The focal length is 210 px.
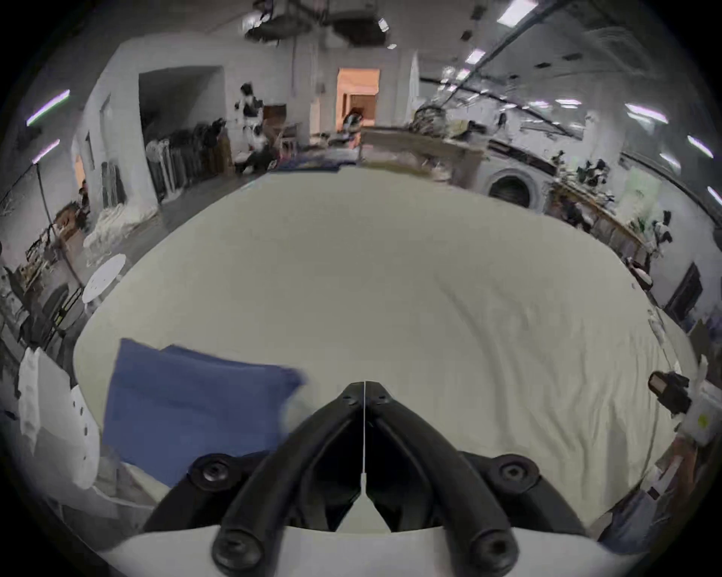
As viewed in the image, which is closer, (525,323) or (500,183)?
(525,323)

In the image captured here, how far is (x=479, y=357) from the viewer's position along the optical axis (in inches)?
9.97

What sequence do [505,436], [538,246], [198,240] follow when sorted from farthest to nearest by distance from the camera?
[538,246]
[198,240]
[505,436]

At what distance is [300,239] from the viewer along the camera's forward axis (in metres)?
0.403

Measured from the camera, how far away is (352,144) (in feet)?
10.283

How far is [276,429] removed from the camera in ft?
0.566

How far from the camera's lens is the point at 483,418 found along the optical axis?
19.6cm

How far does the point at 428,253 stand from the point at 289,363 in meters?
0.323

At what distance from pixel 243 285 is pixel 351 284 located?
0.173m

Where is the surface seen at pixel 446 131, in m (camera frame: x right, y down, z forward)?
(0.617, -1.141, 1.198)

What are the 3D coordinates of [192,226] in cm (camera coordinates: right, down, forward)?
(-43.9, -16.4, 43.0)

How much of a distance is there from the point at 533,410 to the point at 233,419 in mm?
367

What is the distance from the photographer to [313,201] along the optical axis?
53.8cm

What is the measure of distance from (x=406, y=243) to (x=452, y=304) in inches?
6.59

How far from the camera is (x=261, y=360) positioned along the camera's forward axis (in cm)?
22.8

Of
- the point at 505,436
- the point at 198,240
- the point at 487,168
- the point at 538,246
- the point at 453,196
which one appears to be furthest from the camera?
the point at 487,168

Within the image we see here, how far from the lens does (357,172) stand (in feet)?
2.665

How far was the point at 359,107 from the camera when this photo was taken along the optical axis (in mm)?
4564

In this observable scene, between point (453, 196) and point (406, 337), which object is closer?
point (406, 337)

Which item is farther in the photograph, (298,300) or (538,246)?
(538,246)

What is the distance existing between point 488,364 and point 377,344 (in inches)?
6.16

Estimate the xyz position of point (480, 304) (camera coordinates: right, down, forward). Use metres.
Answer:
(0.197, 0.026, 0.321)

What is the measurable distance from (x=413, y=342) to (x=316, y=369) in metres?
0.126
